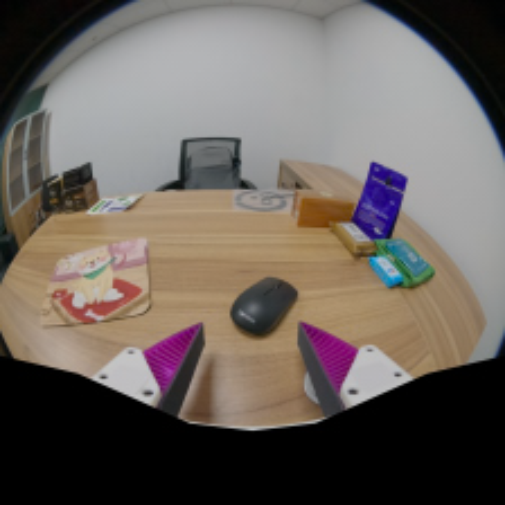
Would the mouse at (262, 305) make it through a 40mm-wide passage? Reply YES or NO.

NO.

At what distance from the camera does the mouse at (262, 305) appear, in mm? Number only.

235

